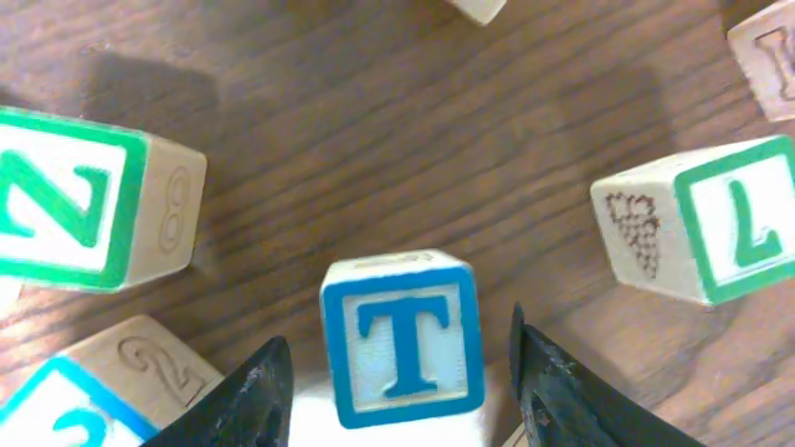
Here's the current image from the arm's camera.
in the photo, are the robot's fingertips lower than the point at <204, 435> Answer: No.
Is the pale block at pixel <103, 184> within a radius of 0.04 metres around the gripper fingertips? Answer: No.
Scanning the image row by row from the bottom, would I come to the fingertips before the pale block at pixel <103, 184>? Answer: Yes.
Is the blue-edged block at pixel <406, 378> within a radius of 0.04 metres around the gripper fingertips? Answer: Yes.
